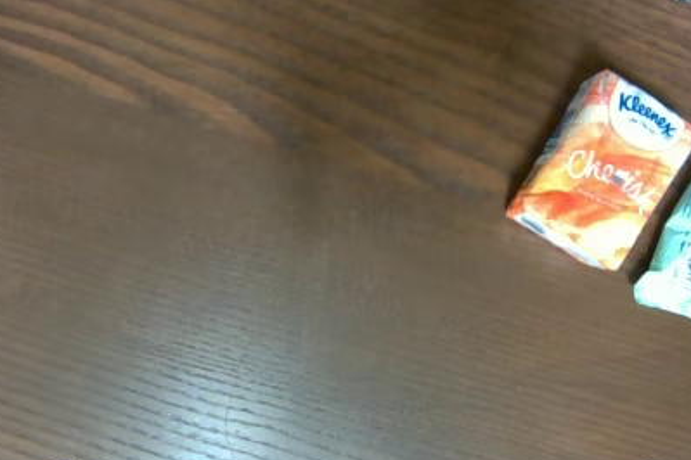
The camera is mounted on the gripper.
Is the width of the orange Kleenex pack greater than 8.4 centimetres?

no

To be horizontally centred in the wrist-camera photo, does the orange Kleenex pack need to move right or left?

left

